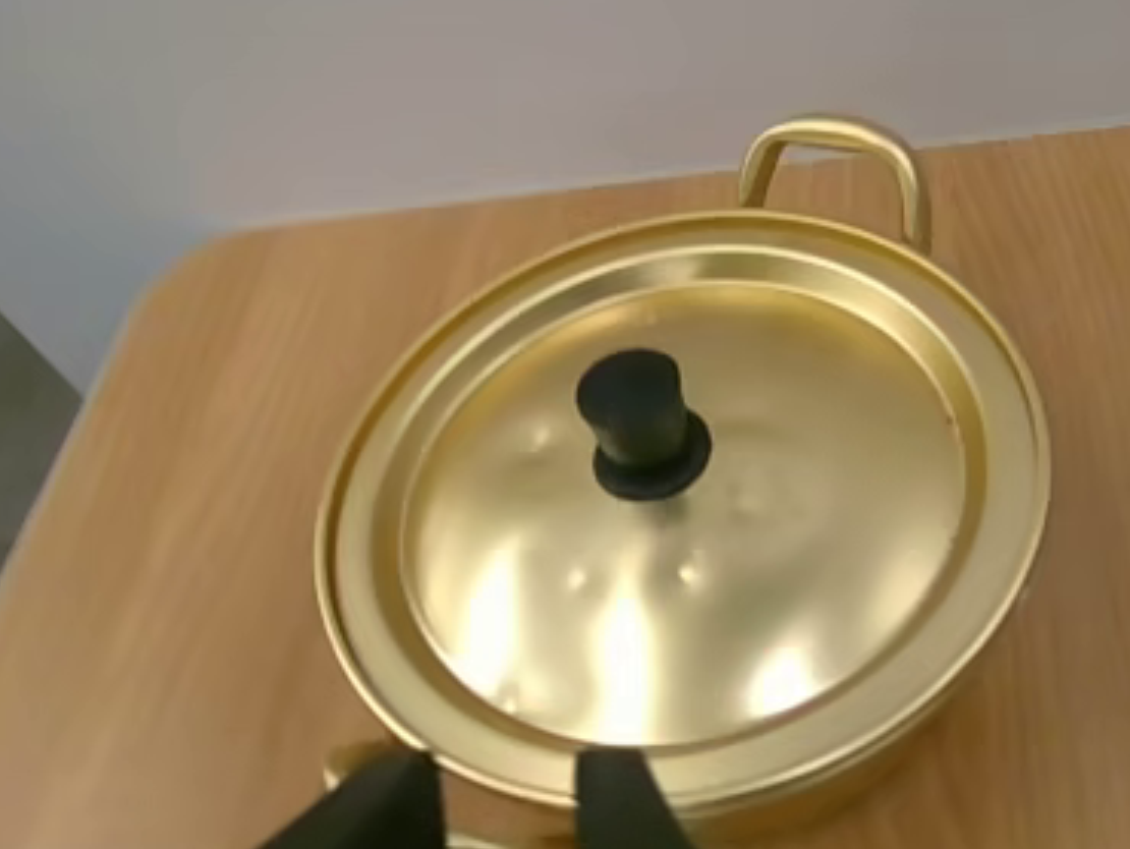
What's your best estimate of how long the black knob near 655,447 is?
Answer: approx. 3.2 cm
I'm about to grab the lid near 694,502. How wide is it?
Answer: approx. 16.3 cm
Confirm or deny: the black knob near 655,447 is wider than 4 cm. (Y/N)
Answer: N
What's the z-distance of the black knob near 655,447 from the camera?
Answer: approx. 25.4 cm
